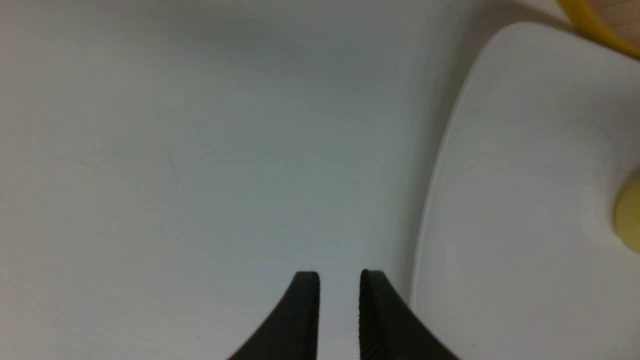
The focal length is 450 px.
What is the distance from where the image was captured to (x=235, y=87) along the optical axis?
221mm

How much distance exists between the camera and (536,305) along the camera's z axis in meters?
0.300

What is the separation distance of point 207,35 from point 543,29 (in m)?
0.197

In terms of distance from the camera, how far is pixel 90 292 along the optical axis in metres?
0.207

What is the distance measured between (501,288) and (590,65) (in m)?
0.154

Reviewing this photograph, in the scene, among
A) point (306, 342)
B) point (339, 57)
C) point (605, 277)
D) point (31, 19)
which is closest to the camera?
point (306, 342)

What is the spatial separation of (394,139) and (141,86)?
13.4 cm

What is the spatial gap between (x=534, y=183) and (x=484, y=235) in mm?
47

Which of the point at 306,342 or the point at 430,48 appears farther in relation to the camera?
the point at 430,48

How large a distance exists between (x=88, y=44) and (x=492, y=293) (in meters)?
0.262

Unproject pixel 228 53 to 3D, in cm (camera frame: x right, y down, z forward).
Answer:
(-4.5, -6.4, 21.8)

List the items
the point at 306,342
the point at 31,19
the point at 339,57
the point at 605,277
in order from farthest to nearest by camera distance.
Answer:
1. the point at 605,277
2. the point at 339,57
3. the point at 31,19
4. the point at 306,342

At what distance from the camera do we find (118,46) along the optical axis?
7.93 inches

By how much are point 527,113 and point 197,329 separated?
227 mm

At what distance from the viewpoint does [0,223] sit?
0.629 feet

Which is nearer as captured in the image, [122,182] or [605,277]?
[122,182]

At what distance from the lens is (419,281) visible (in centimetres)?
26.8

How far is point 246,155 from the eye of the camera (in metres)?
0.227

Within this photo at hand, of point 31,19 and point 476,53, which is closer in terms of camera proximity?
point 31,19

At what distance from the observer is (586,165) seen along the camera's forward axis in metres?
0.300

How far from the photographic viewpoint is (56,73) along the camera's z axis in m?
0.194

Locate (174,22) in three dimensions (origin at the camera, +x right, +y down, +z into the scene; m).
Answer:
(-0.068, -0.075, 0.208)

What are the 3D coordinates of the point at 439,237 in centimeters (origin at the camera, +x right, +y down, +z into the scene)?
(7.0, 3.1, 26.9)
